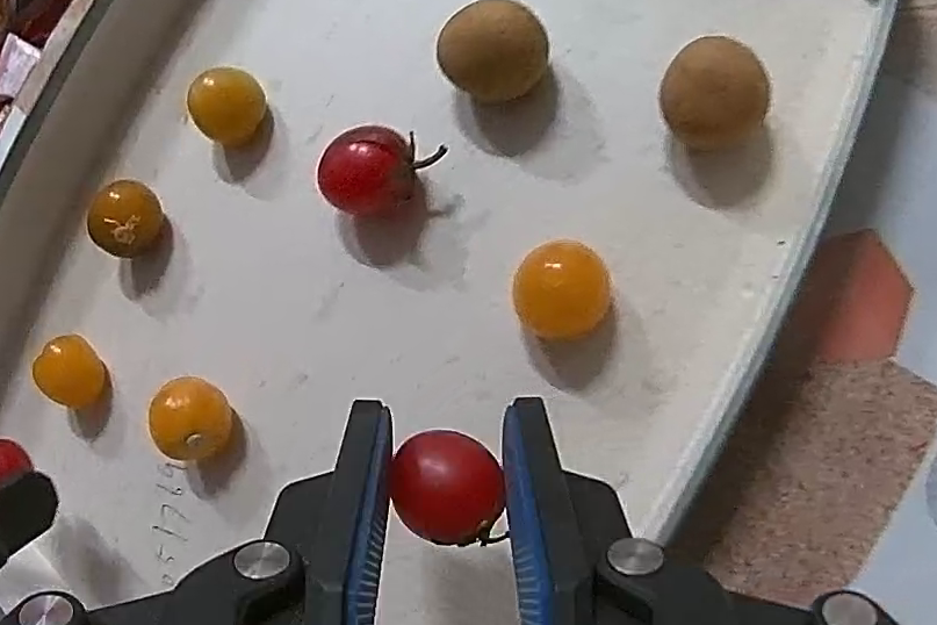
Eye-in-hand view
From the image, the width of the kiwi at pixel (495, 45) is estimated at 26 millimeters.
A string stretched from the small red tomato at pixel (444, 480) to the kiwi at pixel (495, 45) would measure 96 millimeters.
